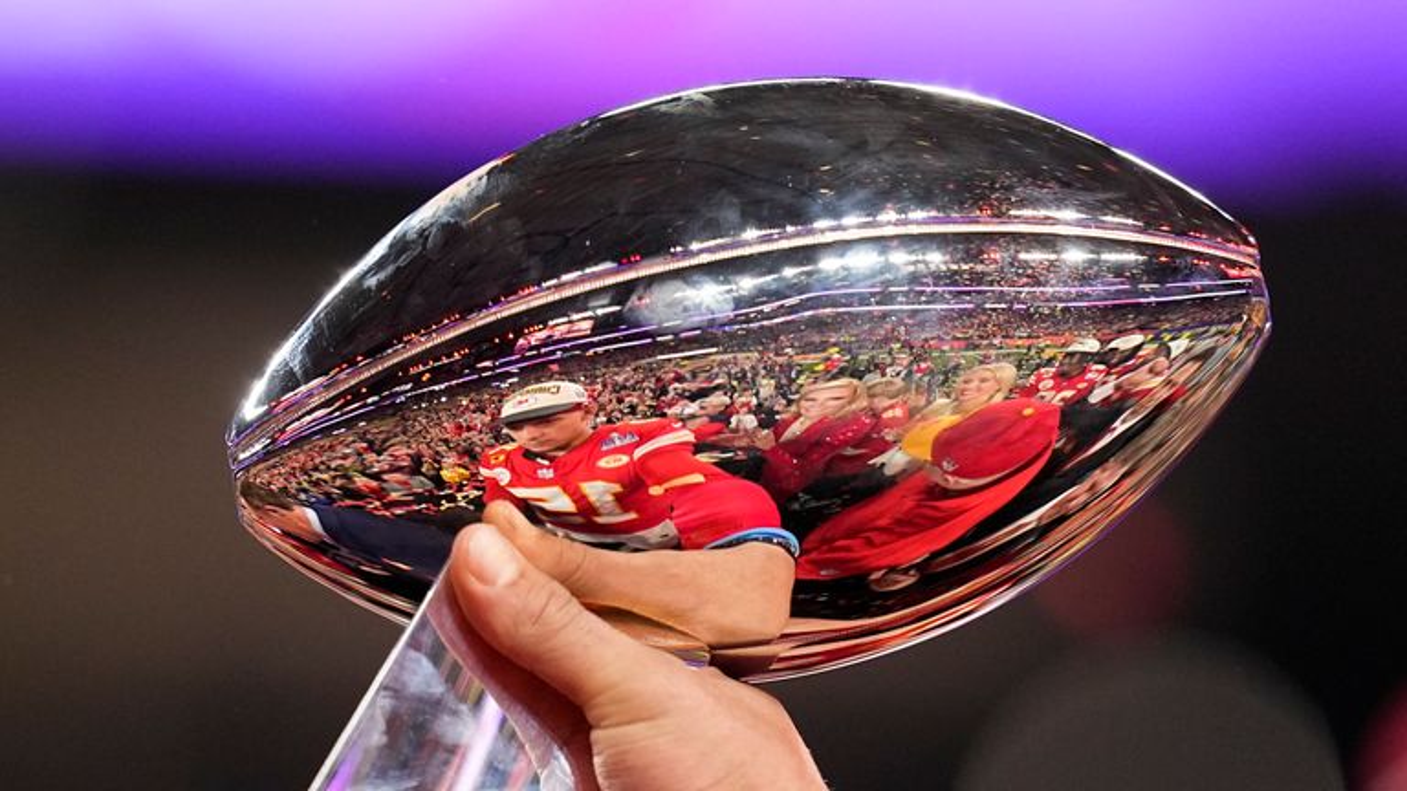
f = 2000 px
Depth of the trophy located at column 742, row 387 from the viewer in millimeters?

503

